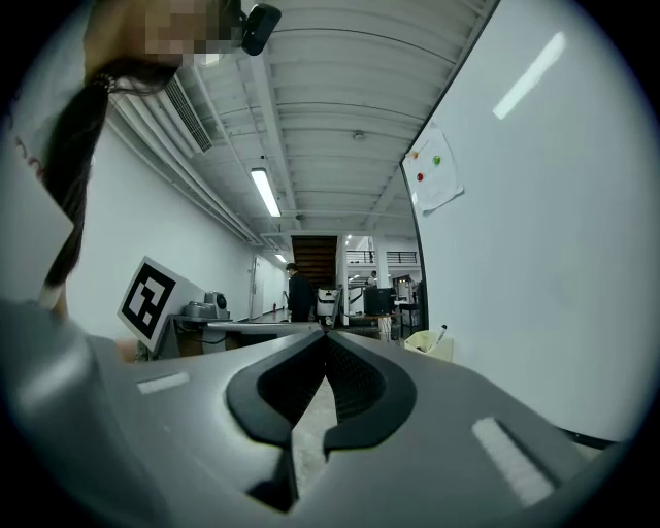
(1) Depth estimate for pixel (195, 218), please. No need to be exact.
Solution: approx. 1.9 metres
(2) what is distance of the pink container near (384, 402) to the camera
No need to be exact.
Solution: can't see any pink container
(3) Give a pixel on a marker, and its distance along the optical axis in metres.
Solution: (440, 336), 0.3 metres
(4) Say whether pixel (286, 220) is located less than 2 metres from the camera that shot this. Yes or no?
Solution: no
